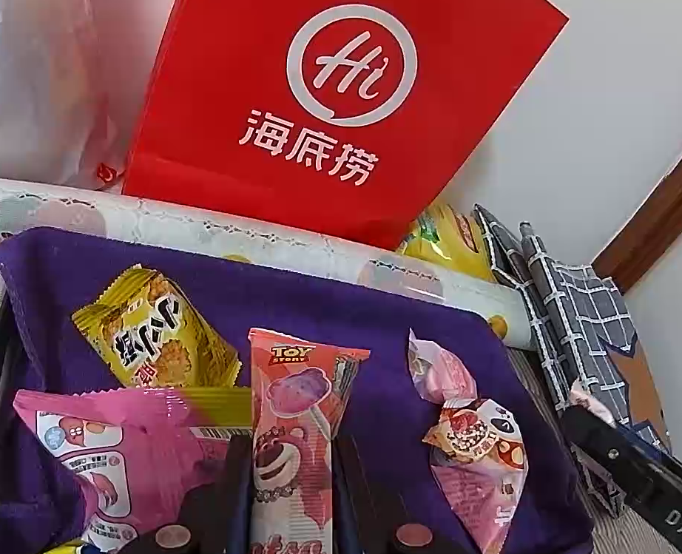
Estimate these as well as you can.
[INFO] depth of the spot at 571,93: 43.9 cm
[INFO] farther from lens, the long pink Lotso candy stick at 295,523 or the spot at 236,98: the spot at 236,98
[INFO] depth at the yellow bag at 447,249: 42.0 cm
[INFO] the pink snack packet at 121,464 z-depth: 10.8 cm
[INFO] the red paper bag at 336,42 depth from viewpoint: 25.2 cm
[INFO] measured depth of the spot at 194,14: 21.9 cm
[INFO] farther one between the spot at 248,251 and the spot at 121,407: the spot at 248,251
